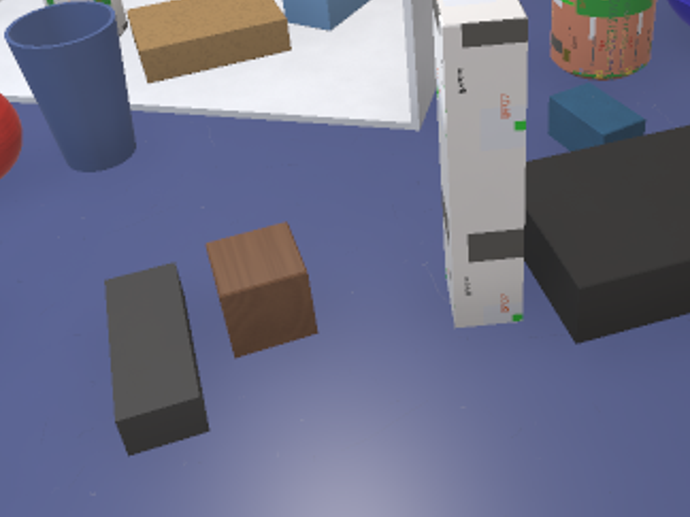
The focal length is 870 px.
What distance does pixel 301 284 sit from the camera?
1.546 ft

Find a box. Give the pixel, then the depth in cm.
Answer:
[686,224], 47.0 cm

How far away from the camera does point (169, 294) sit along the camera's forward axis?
0.50 m

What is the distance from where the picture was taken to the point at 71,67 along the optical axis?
0.58 m

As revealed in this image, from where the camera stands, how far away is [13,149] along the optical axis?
62.8 cm

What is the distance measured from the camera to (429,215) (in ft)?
1.86

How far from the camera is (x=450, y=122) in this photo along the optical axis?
0.40m

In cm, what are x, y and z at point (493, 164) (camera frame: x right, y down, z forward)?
(7.2, -4.5, 41.7)

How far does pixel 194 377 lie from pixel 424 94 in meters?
0.30

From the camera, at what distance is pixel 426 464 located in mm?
426

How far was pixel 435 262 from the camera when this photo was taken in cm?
53.3

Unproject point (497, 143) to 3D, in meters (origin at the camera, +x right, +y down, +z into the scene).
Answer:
(0.073, -0.055, 0.408)
